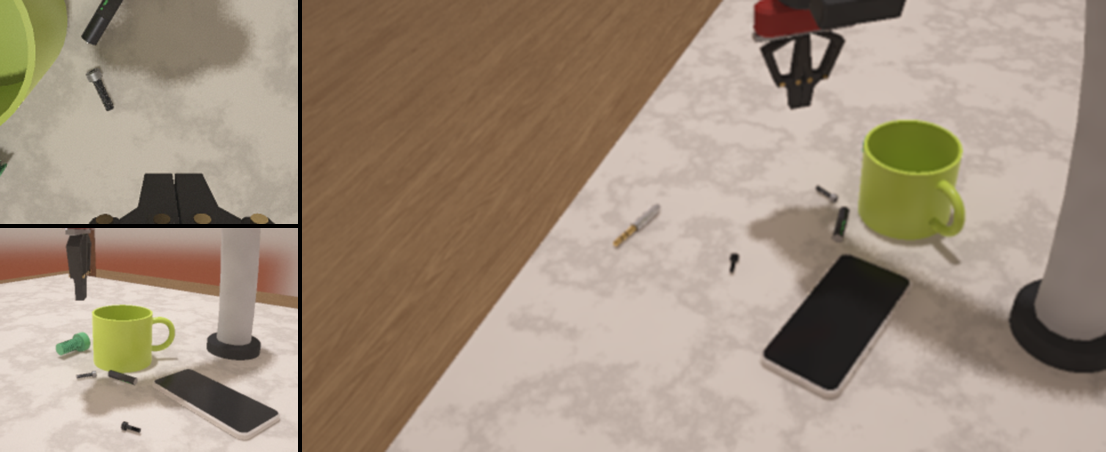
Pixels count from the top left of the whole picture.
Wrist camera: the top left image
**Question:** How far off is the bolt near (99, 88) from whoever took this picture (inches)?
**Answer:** ~9.5in

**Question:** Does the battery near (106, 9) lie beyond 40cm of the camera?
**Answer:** nope

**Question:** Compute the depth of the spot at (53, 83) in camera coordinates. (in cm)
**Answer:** ~24.7cm

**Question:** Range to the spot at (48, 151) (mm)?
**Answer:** ~265mm

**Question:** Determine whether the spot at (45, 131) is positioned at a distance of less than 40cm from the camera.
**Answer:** yep

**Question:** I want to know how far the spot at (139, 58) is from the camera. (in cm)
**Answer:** ~24.3cm

